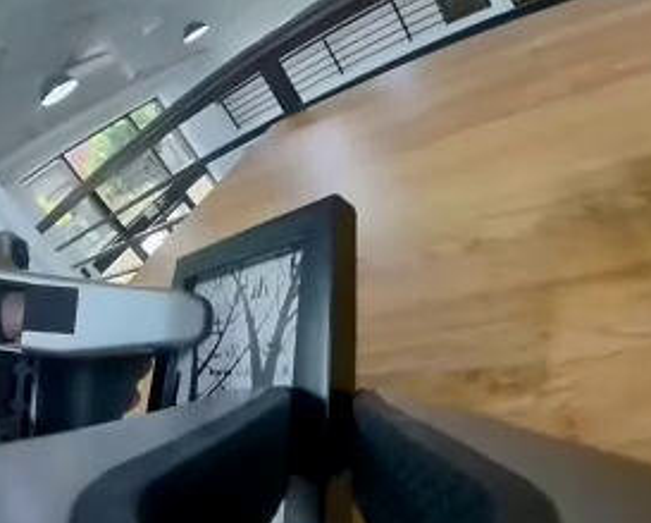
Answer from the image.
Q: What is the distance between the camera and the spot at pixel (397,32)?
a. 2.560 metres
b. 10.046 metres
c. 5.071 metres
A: c
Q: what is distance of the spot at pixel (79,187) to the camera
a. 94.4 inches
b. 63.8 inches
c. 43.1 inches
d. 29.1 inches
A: b
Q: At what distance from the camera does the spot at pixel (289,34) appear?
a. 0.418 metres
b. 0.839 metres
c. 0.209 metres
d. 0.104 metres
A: b
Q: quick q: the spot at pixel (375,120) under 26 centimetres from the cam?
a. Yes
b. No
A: b
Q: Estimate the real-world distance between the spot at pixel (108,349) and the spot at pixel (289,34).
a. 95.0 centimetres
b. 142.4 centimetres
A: a
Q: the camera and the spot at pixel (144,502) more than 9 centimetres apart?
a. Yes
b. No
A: b
